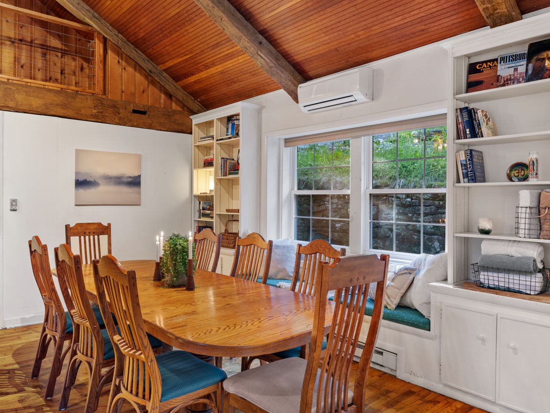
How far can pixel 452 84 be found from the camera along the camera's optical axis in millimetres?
3008

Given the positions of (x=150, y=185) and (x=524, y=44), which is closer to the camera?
(x=524, y=44)

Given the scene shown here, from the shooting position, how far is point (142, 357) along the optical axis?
5.95 feet

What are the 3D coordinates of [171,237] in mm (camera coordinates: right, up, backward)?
(-665, -198, -2737)

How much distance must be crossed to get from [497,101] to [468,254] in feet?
3.52

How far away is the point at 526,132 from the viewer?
2.86m

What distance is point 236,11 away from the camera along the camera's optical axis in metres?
3.86

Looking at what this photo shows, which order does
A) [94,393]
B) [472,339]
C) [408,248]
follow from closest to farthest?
[94,393]
[472,339]
[408,248]

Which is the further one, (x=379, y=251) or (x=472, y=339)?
(x=379, y=251)

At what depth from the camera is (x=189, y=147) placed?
224 inches

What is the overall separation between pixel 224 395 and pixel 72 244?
331 centimetres

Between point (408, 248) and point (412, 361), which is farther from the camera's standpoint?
point (408, 248)

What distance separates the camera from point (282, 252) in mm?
4360

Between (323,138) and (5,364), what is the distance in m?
3.43

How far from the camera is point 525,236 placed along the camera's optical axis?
2.75 metres

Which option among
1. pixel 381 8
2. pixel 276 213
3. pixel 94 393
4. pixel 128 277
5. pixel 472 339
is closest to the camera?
pixel 128 277

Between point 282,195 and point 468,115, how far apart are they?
2366mm

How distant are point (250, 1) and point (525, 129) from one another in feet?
7.76

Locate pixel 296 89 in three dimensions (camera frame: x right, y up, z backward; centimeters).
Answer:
(20, 117, -436)

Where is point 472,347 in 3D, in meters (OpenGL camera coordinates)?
(1.21, -0.87, -2.78)

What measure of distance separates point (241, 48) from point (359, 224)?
2.01 m

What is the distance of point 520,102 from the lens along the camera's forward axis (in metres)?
2.99

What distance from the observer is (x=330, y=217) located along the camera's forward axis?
14.9 ft
